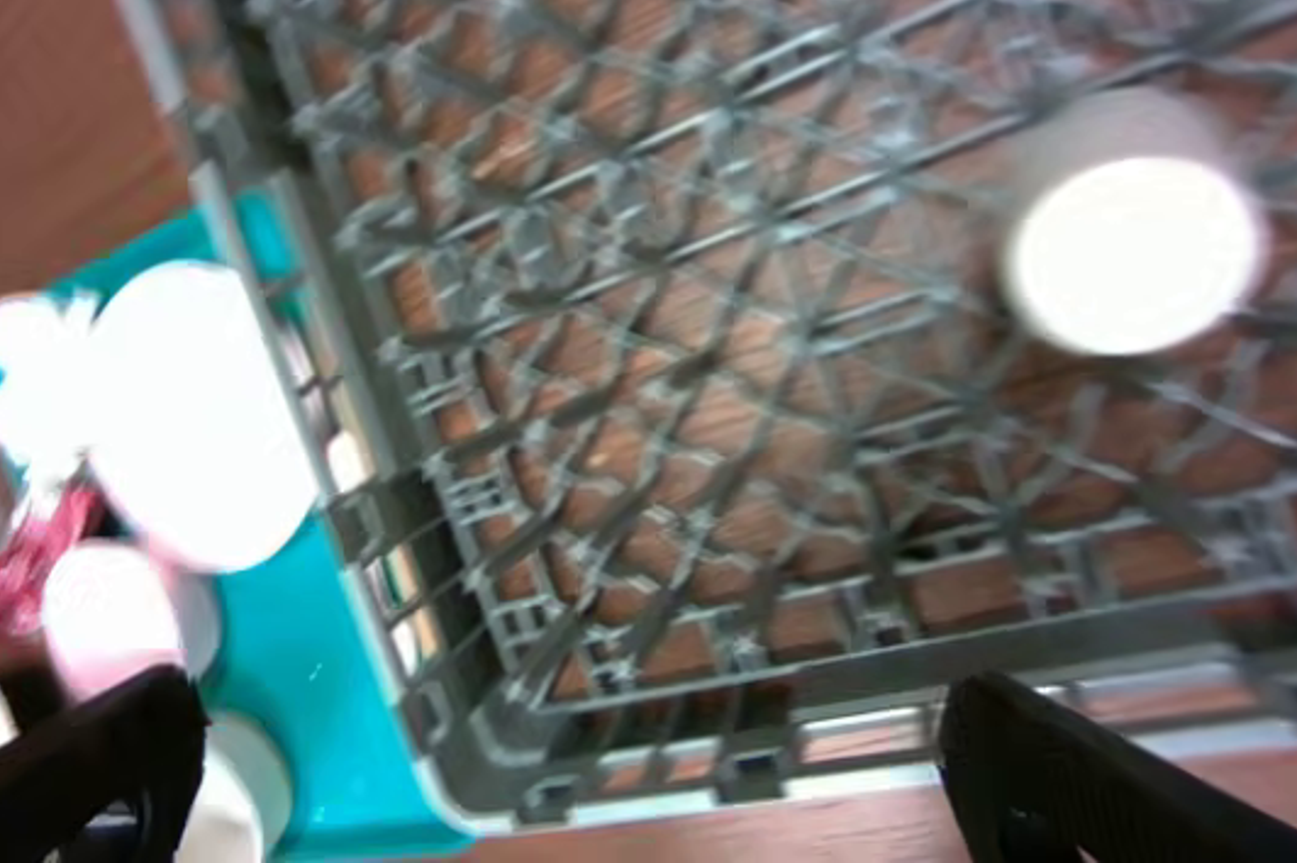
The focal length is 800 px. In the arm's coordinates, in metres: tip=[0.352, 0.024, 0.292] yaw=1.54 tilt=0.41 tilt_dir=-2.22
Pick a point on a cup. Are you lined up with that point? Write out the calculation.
Cup: at (1129, 230)
Going straight down, the gripper lands at: (788, 384)
Offset right in the picture ≈ 0.095 m
Offset up in the picture ≈ 0.063 m
Picture right, in the arm's axes = (cos(yaw), sin(yaw)) = (cos(1.54), sin(1.54)) = (0.031, 1.000)
Picture up, in the arm's axes = (-sin(yaw), cos(yaw)) = (-1.000, 0.031)
Move = offset right × picture right + offset up × picture up = 0.095 × (0.031, 1.000) + 0.063 × (-1.000, 0.031) = (-0.060, 0.097) m
Goal = tip + move = (0.352, 0.024) + (-0.060, 0.097) = (0.292, 0.121) m
Length of the move = √((-0.060)² + 0.097²) = 0.114 m
Lined up (within 0.02 m)? 0.114 ≥ 0.02, so no
